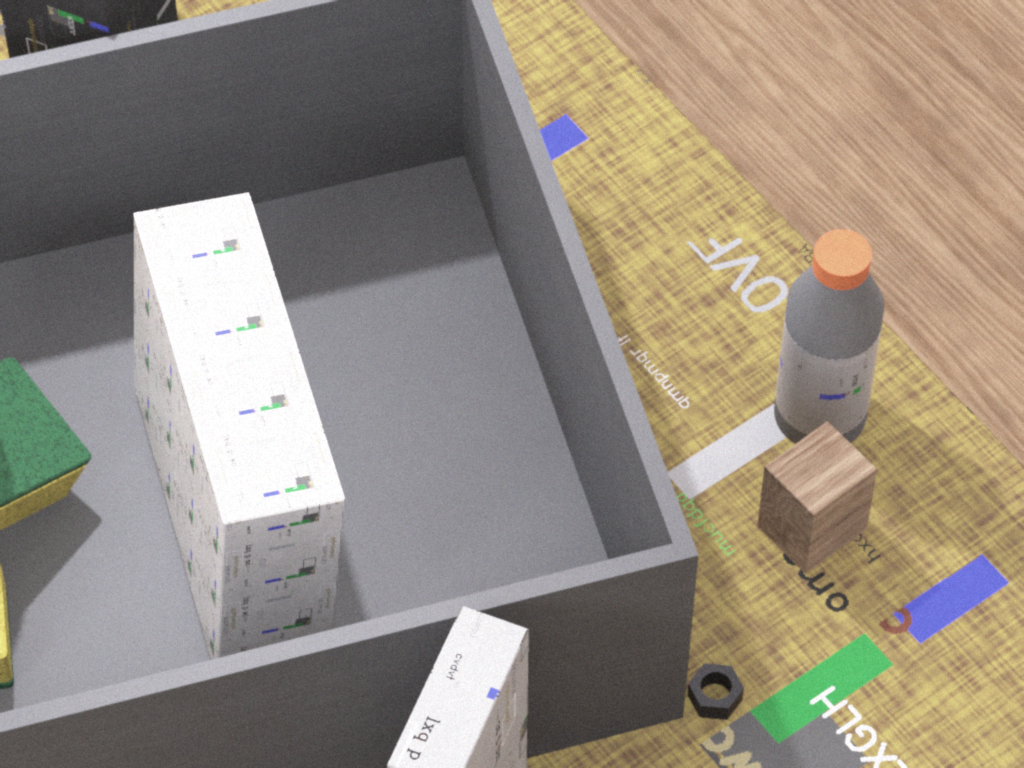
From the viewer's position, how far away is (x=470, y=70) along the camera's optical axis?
198.9 cm

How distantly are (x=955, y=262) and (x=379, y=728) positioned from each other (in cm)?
136.7

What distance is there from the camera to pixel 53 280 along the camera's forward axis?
6.663 ft

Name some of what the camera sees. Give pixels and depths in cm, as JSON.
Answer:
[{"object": "nut", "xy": [719, 678], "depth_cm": 188.5}, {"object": "block", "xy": [816, 497], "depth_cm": 188.3}]

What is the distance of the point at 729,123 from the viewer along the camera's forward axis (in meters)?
3.13

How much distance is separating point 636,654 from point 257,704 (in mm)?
203

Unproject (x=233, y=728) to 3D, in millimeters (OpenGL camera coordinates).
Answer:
(-138, -170, -1747)

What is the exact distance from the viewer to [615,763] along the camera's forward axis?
186.5cm

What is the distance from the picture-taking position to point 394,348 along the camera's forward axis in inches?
78.97

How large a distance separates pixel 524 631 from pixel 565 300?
239 millimetres

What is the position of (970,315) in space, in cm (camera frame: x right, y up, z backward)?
(39.2, 5.9, -302.1)

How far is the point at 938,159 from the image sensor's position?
10.210ft

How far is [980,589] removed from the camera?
75.75 inches

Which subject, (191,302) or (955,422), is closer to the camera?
(191,302)

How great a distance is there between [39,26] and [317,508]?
0.37 m

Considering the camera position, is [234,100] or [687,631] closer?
[687,631]

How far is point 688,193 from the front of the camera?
2070 mm
